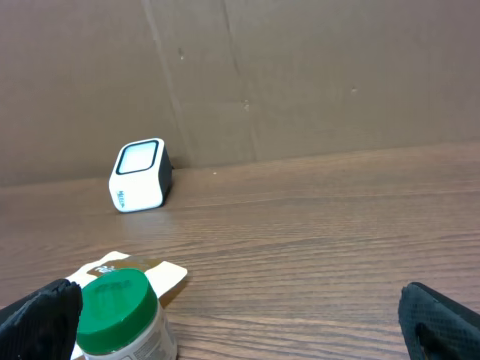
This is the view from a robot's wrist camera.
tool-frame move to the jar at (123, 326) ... 0.09m to the left / 0.12m down / 0.10m forward
